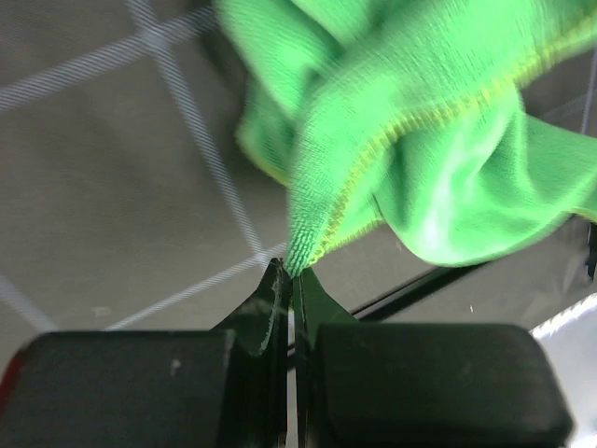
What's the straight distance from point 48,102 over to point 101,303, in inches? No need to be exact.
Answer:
4in
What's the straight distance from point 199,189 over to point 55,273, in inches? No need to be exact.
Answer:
3in
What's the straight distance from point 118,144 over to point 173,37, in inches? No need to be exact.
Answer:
2in
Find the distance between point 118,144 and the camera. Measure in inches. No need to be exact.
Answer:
6in
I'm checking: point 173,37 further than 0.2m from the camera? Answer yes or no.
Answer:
no
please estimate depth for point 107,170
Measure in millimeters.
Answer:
147mm
